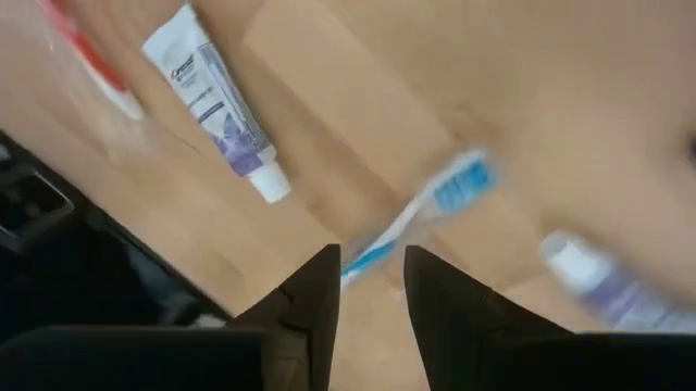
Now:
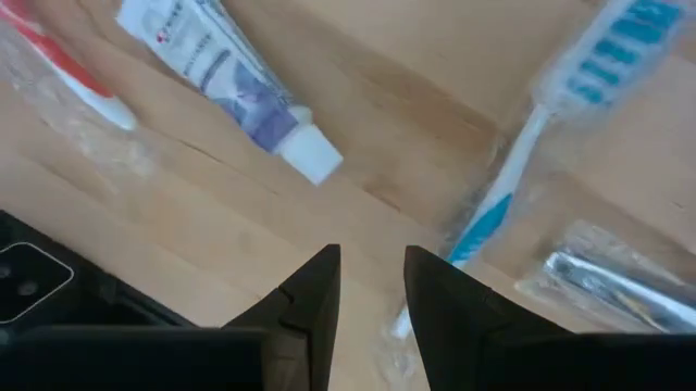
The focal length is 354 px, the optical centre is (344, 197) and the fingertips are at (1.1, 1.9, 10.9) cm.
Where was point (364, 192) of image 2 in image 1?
[305, 209]
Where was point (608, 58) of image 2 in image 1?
[455, 188]
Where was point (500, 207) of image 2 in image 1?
[387, 246]
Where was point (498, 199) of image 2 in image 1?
[385, 242]
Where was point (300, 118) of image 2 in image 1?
[265, 160]
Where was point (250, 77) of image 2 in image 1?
[235, 126]
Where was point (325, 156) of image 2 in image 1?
[279, 188]
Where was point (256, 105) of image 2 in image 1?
[235, 146]
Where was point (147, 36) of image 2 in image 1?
[163, 69]
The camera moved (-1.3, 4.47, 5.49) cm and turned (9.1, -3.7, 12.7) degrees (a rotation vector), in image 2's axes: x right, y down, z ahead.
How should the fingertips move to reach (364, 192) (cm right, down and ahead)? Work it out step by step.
Match in image 1: (305, 209)
Lens distortion: small
Corrected for the turn = (305, 209) rotated by (-9.1, 3.7, -12.7) degrees = (337, 271)
Shift in y = 271 − 192 = 79 px
Pixels from centre = 271 − 197 = 74 px
Depth = (focal length × move down − pixels from centre × move ahead) ÷ shift = (354 × 4.47 − 74 × 5.49) ÷ 79 = (1582.38 − 406.26) ÷ 79 = 1176.12 ÷ 79 = 14.9 cm
Right of the camera = (x − centre x) × depth ÷ focal length = (364 − 344) × 14.9 ÷ 354 = 0.8 cm
Down from the camera = (y − centre y) × depth ÷ focal length = (192 − 197) × 14.9 ÷ 354 = -0.2 cm
Offset = (right, down, depth) − fingertips = (0.8, -0.2, 14.9) − (1.1, 1.9, 10.9) = (-0.3, -2.1, 4.0) cm
Would the fingertips close on that exact spot? no
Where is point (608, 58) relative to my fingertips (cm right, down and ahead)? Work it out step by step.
Match in image 1: (455, 188)
Lens distortion: small
Corrected for the turn = (455, 188) rotated by (-9.1, 3.7, -12.7) degrees = (482, 217)
Shift in y = 217 − 58 = 159 px
Pixels from centre = 217 − 197 = 20 px
Depth = (focal length × move down − pixels from centre × move ahead) ÷ shift = (354 × 4.47 − 20 × 5.49) ÷ 159 = (1582.38 − 109.8) ÷ 159 = 1472.58 ÷ 159 = 9.3 cm
Right of the camera = (x − centre x) × depth ÷ focal length = (608 − 344) × 9.3 ÷ 354 = 6.9 cm
Down from the camera = (y − centre y) × depth ÷ focal length = (58 − 197) × 9.3 ÷ 354 = -3.7 cm
Offset = (right, down, depth) − fingertips = (6.9, -3.7, 9.3) − (1.1, 1.9, 10.9) = (5.8, -5.6, -1.6) cm
Would the fingertips close on that exact spot? no
